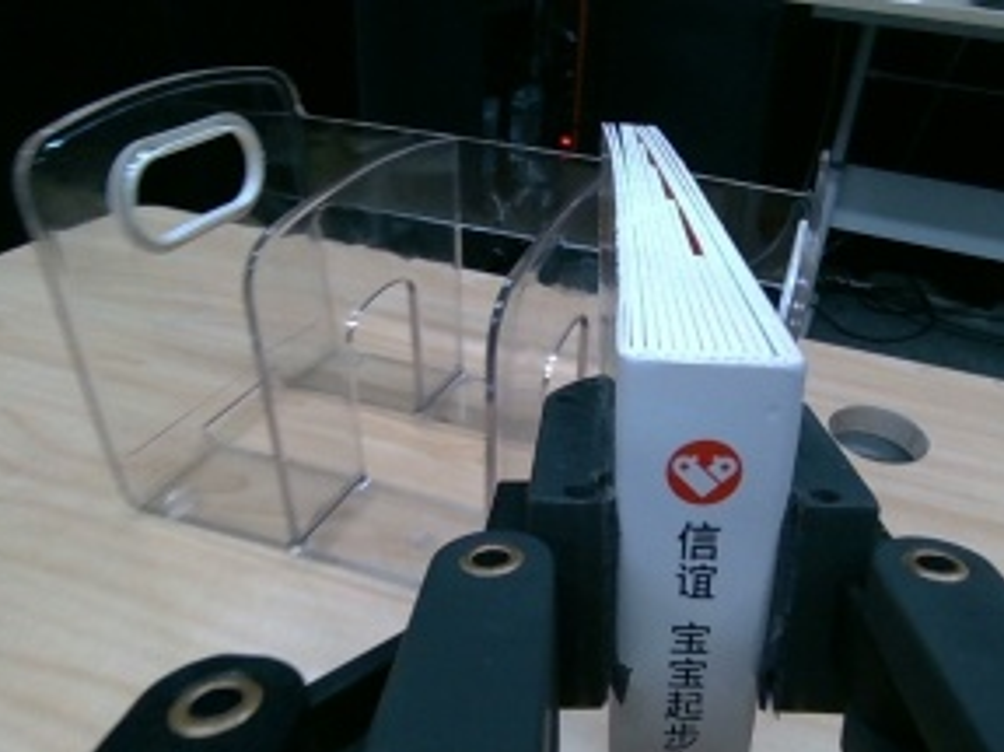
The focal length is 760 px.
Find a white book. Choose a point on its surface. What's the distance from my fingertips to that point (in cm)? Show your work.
Where the fingertips would meet: at (667, 463), depth ≈ 11.2 cm
White book: at (708, 362), depth ≈ 7.0 cm
Forward = object depth − fingertip depth = 7.0 − 11.2 = -4.2 cm
Right of the fingertips ≈ 0.0 cm
Down from the fingertips ≈ -1.2 cm
Total distance = √(forward² + right² + down²) = √((-4.2)² + 0.0² + (-1.2)²) = 4.4 cm
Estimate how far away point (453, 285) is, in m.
0.357
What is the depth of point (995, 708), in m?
0.054
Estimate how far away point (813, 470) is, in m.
0.081
